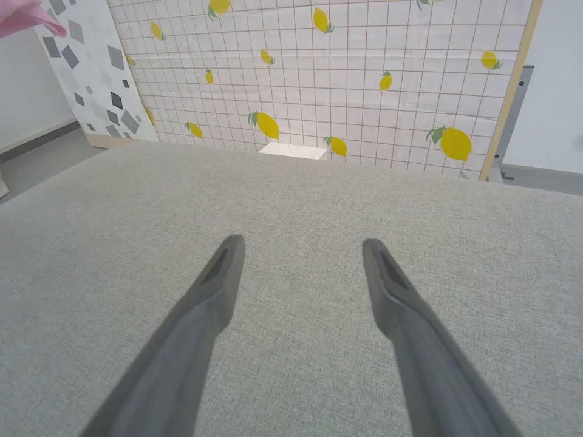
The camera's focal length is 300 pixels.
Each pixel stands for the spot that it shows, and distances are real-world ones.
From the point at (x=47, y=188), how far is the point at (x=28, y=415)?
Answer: 39.1 centimetres
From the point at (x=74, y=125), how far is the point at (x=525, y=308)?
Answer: 235.4 centimetres
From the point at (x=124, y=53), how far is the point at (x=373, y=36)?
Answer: 93.2 centimetres
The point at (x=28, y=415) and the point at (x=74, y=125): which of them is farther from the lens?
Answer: the point at (x=74, y=125)
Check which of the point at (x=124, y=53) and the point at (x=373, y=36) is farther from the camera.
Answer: the point at (x=124, y=53)
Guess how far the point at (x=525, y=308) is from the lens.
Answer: 22.3 centimetres
